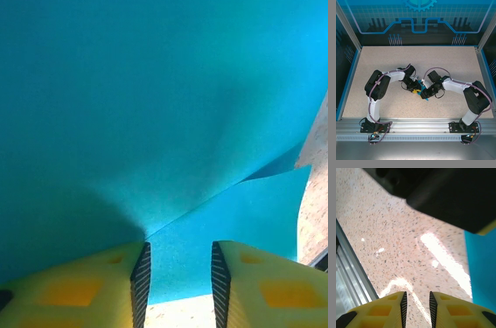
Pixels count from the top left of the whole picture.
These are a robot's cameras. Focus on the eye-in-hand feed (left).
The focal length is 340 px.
left or right for the blue paper at (113, 78)
left

Say the depth of the blue paper at (113, 78). Round it.
2 inches

